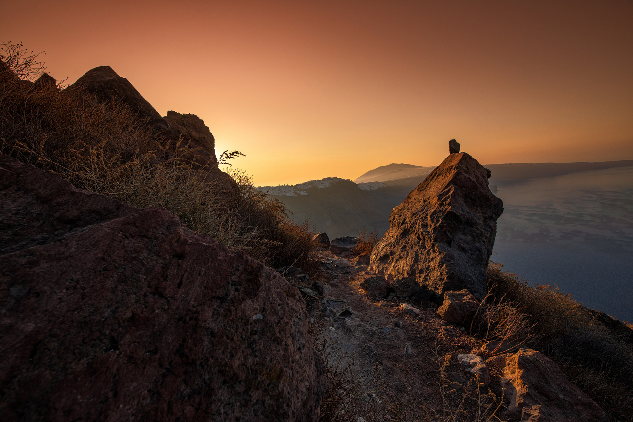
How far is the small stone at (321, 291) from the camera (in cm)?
419.1
